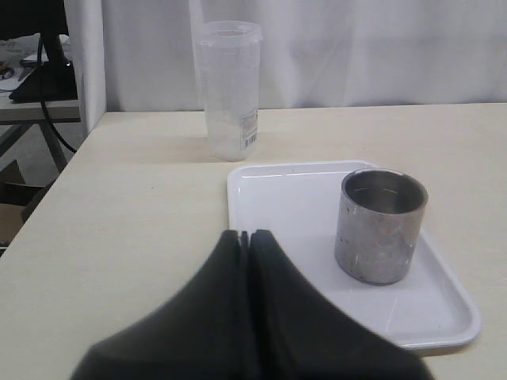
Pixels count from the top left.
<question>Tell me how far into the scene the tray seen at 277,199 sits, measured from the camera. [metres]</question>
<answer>approximately 0.457 metres</answer>
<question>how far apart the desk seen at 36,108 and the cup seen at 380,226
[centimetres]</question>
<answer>approximately 65.6 centimetres</answer>
